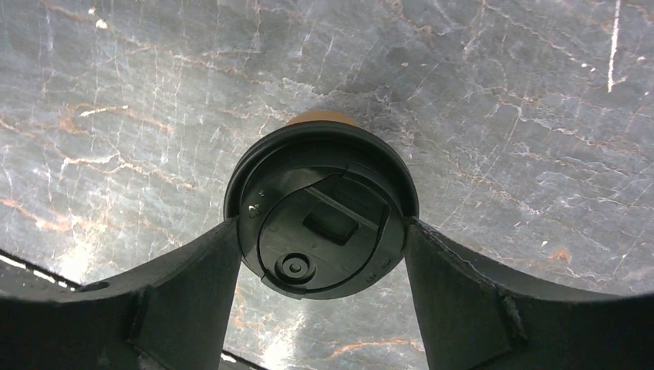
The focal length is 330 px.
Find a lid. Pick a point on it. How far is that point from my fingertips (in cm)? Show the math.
Where the fingertips would meet: at (321, 223), depth ≈ 15.0 cm
Lid: at (308, 193), depth ≈ 13.2 cm
Forward = object depth − fingertip depth = 13.2 − 15.0 = -1.8 cm
Right of the fingertips ≈ -0.5 cm
Down from the fingertips ≈ -1.4 cm
Distance = √(forward² + right² + down²) = √((-1.8)² + (-0.5)² + (-1.4)²) = 2.3 cm
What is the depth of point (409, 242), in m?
0.14
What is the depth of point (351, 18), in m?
0.20
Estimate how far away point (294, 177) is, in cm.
12.9
